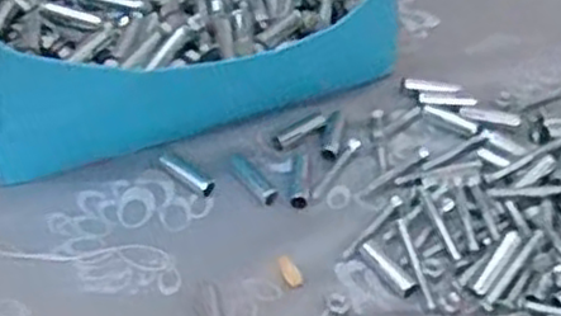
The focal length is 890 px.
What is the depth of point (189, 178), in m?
0.54
